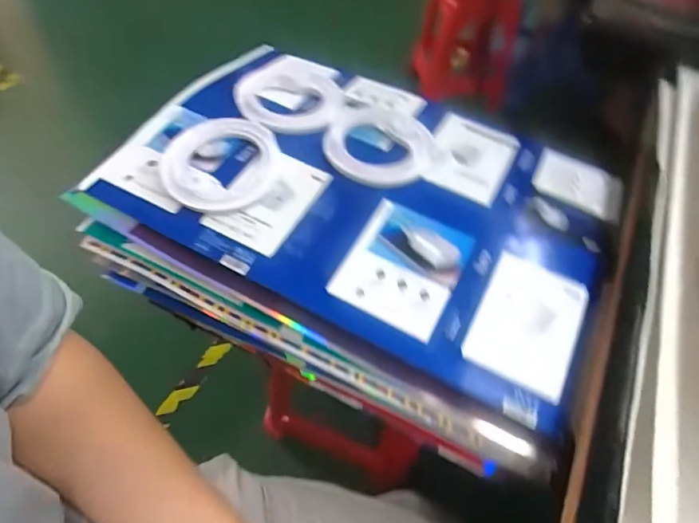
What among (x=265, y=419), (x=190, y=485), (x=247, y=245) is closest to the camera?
(x=190, y=485)

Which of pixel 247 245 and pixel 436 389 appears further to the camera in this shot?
pixel 247 245

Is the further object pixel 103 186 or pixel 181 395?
pixel 181 395

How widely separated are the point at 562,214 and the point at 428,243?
0.173 m

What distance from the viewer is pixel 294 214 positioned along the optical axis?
492 mm

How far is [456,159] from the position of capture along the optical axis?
0.561m

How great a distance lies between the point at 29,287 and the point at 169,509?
182 mm

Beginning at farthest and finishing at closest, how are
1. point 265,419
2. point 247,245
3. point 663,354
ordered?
point 265,419 → point 247,245 → point 663,354

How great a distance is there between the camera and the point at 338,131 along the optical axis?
1.799 feet

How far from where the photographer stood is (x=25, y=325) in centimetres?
28.9

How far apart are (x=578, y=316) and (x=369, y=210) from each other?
23.6cm

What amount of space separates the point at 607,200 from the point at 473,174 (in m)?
0.167

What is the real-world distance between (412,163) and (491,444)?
0.310 metres

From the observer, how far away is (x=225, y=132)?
53.2 centimetres

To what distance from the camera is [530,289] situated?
44.1cm

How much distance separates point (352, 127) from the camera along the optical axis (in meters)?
0.555

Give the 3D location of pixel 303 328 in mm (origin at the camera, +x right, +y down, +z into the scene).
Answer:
(-46, 66, 444)

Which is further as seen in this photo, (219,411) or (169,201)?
(219,411)

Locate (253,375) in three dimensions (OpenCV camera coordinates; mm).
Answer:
(-241, 287, 1120)

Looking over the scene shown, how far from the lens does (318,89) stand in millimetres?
608

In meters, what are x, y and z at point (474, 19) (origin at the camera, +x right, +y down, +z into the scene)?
(0.451, -0.875, 1.613)

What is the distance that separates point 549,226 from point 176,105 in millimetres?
480

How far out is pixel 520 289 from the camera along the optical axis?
17.34 inches
